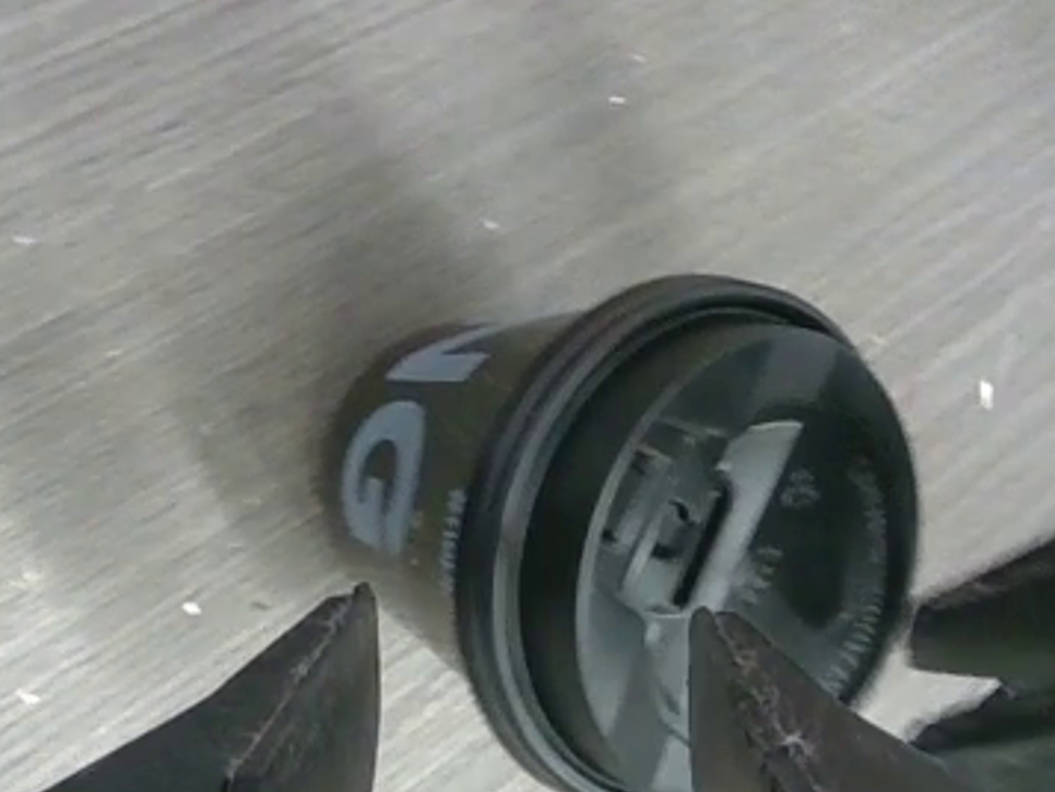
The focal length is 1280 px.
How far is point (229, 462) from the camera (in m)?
0.258
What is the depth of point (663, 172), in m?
0.309
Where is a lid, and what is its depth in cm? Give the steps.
Position in the image: (728, 500)
Edge pixels: (529, 670), (899, 426)
Apparent span = sqrt((899 - 529)^2 + (670 - 426)^2) = 443 px
Actual span: about 7.4 cm
Distance = focal length * actual span / apparent span = 1280 * 7.4 / 443 = 21.4 cm
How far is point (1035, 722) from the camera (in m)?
0.180
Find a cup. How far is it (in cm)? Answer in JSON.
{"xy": [625, 465], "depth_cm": 19.0}
